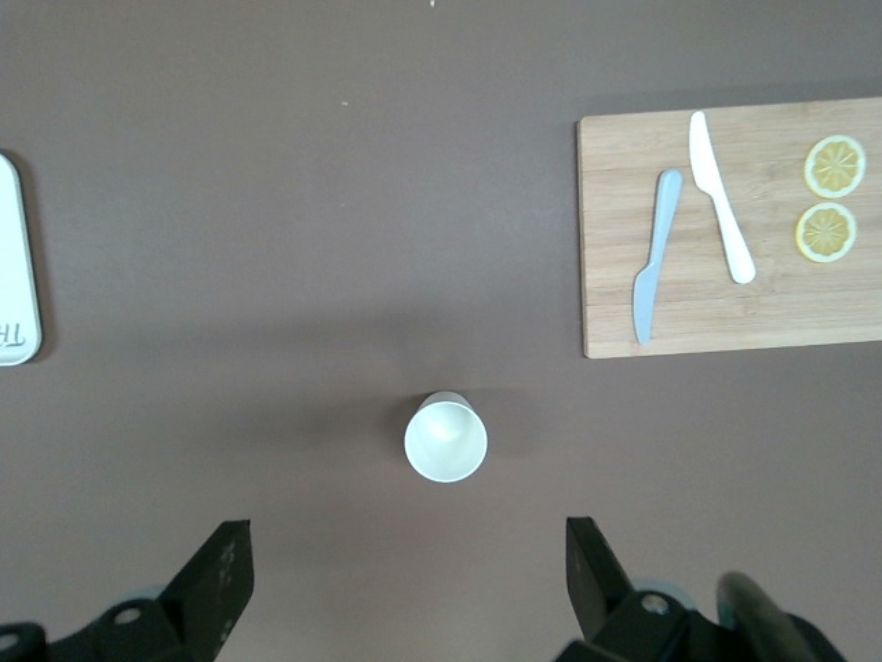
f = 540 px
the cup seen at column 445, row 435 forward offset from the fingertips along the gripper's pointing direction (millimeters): 379
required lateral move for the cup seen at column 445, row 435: right
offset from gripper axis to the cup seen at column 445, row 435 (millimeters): right: 16, then down: 90
